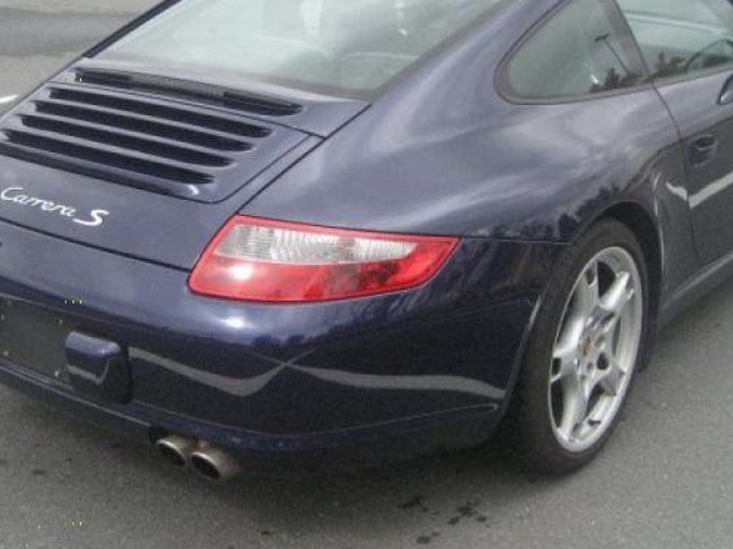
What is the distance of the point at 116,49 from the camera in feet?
12.9

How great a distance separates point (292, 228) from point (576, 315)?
2.99 ft

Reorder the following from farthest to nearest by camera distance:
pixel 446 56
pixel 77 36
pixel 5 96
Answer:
pixel 77 36 → pixel 5 96 → pixel 446 56

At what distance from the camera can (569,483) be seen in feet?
11.3

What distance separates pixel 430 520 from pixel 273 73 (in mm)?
1284

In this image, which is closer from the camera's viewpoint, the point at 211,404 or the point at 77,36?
the point at 211,404

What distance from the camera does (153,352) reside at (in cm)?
284

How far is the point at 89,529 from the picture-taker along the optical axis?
315cm

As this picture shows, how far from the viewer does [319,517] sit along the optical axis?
10.6ft

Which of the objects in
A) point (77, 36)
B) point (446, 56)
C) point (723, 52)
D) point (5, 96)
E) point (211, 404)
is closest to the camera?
point (211, 404)

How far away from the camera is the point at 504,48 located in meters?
3.42

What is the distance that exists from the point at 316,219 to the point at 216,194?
265 mm

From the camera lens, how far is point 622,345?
362cm

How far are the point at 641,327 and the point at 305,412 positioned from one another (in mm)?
1279

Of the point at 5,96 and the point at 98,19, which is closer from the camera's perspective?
the point at 5,96

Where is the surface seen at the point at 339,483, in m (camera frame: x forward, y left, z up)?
(3.40, 0.07, -0.56)

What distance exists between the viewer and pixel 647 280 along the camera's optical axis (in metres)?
3.67

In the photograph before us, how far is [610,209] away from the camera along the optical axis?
3403 millimetres

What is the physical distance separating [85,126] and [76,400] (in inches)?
30.8

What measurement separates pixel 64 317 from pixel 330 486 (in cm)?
88

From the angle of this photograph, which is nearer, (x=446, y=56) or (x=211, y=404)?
(x=211, y=404)

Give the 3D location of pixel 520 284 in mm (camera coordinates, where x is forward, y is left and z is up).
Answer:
(3063, -375, -25)

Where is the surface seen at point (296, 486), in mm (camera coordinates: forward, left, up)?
(3389, 187, -567)
